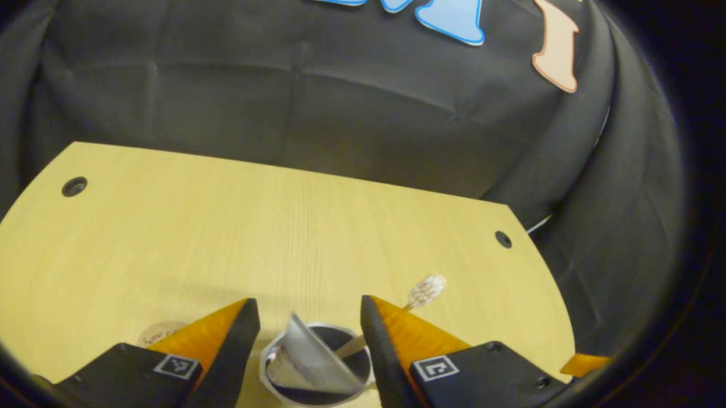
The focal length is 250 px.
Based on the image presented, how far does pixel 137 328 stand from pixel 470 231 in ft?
2.061

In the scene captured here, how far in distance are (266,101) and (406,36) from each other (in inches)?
12.10

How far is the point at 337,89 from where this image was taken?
0.421 m

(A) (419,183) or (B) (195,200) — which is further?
(A) (419,183)

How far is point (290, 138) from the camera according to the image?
1.559 ft

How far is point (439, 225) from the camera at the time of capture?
51.2 cm

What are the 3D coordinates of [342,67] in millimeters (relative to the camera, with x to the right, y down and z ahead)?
(-26, -283, 393)

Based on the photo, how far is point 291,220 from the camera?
37.9 centimetres

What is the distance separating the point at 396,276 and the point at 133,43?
71.8cm

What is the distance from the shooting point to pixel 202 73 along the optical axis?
33.6cm

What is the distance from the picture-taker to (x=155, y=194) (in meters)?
0.299

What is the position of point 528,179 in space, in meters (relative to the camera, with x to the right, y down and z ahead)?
(0.528, -0.076, 0.656)

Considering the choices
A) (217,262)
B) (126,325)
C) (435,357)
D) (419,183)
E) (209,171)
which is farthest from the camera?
(419,183)

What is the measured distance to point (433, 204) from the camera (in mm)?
561

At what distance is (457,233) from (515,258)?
0.658 feet

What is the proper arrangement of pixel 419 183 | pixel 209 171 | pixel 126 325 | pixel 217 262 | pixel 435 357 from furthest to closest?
1. pixel 419 183
2. pixel 209 171
3. pixel 217 262
4. pixel 126 325
5. pixel 435 357

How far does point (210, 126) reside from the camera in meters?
0.416

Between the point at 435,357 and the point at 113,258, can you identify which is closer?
the point at 435,357

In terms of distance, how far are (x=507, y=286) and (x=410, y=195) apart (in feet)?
1.061

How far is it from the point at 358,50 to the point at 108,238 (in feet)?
1.785

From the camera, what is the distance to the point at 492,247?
0.528 meters

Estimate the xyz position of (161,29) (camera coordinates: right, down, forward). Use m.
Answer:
(-0.359, -0.382, 0.236)

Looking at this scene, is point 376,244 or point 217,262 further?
point 376,244
